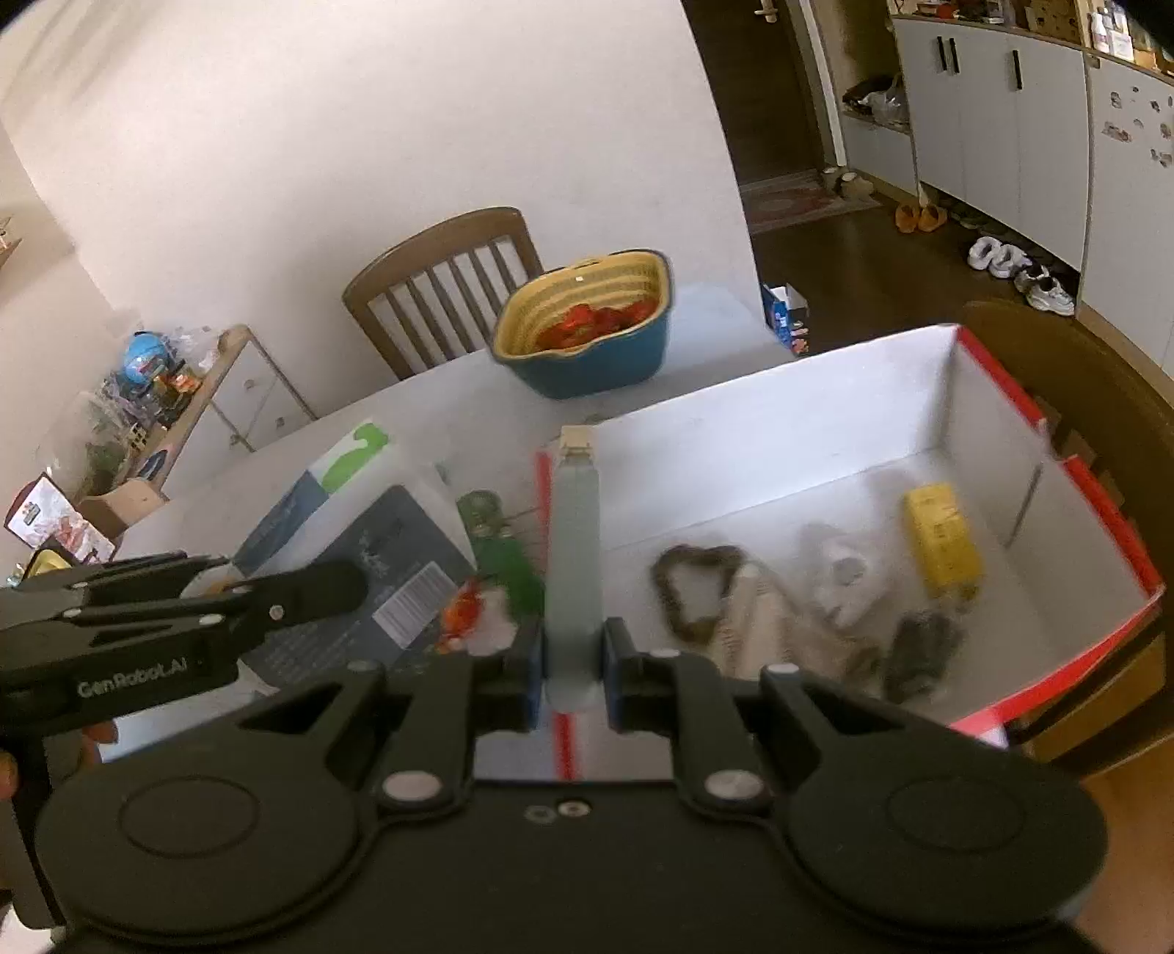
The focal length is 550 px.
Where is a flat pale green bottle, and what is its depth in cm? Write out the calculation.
Position in the image: (577, 544)
Opposite edges: (547, 569), (601, 569)
Size in pixels = 601 - 547 = 54 px
Real size ≈ 1.3 cm
Distance from the camera = focal length · real size / size in pixels = 550 · 1.3 / 54 = 13.2 cm
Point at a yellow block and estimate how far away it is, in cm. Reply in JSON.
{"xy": [943, 544], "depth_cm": 26.8}
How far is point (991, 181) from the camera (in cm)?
133.8
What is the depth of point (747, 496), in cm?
36.4
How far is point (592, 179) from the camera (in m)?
1.117
